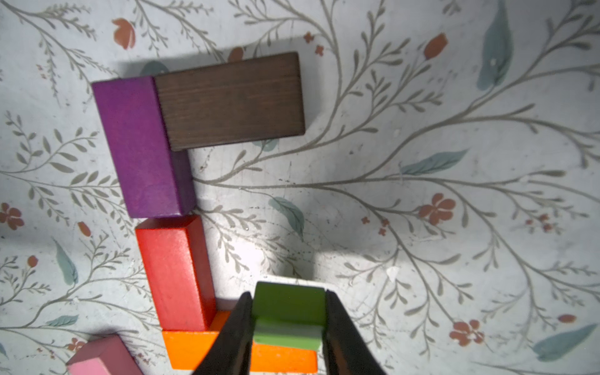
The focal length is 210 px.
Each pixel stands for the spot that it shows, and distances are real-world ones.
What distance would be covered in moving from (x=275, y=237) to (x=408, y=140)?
0.080 m

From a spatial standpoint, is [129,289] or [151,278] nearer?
[151,278]

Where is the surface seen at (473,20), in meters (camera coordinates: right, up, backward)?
(0.073, 0.061, -0.084)

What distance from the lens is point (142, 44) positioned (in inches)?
3.81

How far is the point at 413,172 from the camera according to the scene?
100 mm

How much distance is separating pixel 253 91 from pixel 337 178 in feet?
0.177

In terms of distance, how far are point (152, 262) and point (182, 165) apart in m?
0.051

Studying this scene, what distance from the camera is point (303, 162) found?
10.4cm

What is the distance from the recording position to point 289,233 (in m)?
0.114

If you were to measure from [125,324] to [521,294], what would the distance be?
0.782ft

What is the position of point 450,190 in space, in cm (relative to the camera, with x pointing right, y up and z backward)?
(7.7, -0.3, -10.1)

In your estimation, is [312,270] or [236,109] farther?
[312,270]

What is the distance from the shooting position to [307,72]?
9.4 centimetres

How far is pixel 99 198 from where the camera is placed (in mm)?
119

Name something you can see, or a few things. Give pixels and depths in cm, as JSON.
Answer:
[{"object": "small green wooden cube", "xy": [289, 302], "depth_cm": 8.3}]

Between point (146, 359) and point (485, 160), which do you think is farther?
point (146, 359)

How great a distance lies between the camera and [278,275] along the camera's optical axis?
4.78 inches

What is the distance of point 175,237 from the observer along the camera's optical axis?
0.344 ft
